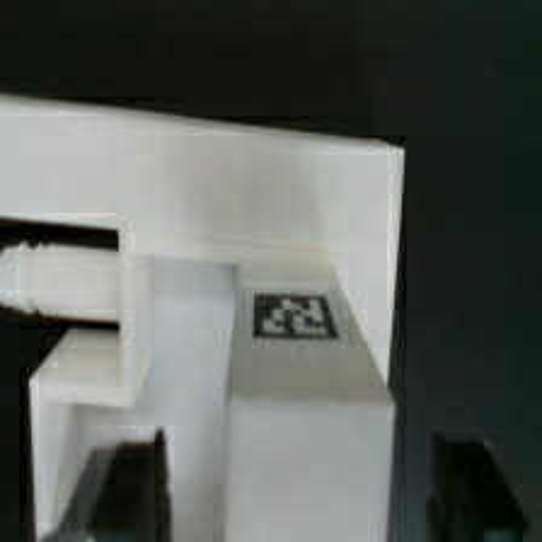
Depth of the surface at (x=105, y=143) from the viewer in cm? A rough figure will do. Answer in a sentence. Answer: Measured from the camera, the surface at (x=105, y=143) is 12 cm away.
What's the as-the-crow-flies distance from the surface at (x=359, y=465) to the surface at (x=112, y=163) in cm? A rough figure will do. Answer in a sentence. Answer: The real-world distance between the surface at (x=359, y=465) and the surface at (x=112, y=163) is approximately 9 cm.
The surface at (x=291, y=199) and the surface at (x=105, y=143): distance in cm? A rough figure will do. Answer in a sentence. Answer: The direct distance between the surface at (x=291, y=199) and the surface at (x=105, y=143) works out to 6 cm.
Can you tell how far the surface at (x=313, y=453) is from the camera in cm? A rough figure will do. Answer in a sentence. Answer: The distance between the lens and the surface at (x=313, y=453) is 7 cm.
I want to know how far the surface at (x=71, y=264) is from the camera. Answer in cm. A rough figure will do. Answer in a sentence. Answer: The distance from the camera to the surface at (x=71, y=264) is 13 cm.
